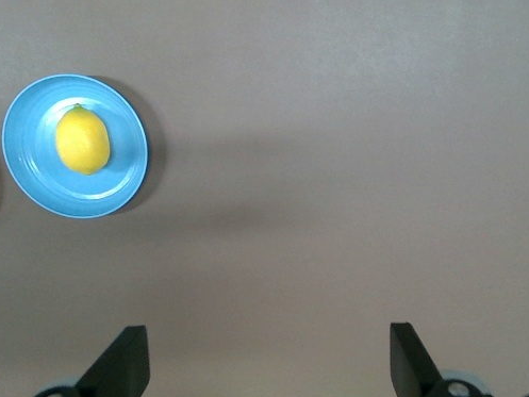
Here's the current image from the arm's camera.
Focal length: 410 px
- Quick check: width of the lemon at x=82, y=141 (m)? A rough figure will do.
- 0.08 metres
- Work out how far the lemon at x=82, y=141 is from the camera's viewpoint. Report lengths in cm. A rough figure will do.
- 51 centimetres
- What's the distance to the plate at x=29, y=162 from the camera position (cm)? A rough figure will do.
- 56 centimetres
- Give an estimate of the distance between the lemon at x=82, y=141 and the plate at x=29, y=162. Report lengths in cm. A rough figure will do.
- 12 centimetres
